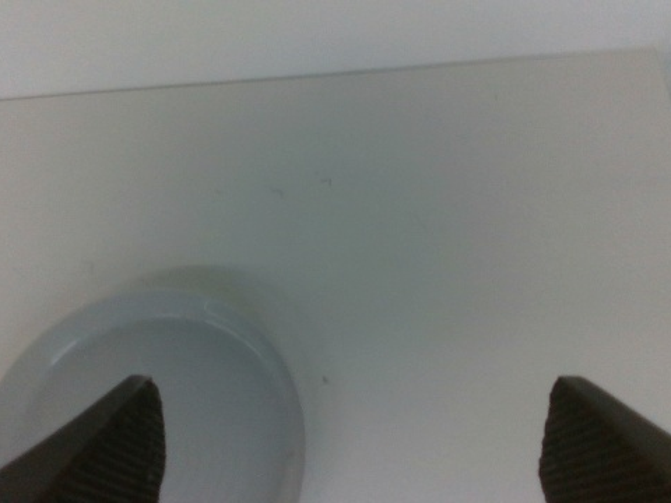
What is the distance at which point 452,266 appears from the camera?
0.40 m

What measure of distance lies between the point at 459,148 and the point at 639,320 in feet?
0.51

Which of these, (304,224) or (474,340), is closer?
(474,340)

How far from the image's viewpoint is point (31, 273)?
42.1 cm

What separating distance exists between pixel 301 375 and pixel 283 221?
10.5cm

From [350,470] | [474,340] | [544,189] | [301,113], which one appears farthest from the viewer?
[301,113]

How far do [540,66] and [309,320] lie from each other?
0.797 ft

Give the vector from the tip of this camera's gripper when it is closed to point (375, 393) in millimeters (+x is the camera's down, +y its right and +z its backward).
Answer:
(52, 19, -252)

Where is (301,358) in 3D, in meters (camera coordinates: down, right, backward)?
(0.064, -0.021, -0.381)

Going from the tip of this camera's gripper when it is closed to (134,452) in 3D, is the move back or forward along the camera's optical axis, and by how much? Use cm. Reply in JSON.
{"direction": "back", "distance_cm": 1.7}

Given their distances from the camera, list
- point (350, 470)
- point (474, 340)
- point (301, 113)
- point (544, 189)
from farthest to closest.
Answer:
point (301, 113)
point (544, 189)
point (474, 340)
point (350, 470)

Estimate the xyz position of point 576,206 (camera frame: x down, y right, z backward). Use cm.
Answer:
(-2.9, 15.5, -41.1)

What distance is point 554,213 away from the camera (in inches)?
16.14

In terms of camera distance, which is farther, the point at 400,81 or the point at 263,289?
the point at 400,81

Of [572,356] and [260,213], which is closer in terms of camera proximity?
[572,356]

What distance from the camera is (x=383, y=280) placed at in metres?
0.40

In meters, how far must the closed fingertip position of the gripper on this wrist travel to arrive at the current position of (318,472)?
0.25

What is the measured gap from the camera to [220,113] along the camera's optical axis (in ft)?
1.51

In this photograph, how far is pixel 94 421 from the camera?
0.09 meters

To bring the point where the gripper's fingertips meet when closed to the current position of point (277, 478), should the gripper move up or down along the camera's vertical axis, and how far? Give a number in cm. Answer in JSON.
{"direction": "down", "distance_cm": 9.6}

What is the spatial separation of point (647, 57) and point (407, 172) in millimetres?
186

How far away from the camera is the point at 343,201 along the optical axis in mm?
425

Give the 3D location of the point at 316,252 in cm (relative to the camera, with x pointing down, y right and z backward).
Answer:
(0.0, -1.2, -41.1)

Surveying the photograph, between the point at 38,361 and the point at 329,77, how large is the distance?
0.896ft

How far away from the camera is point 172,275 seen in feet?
1.34

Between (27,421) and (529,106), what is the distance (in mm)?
381

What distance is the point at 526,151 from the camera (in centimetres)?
43.0
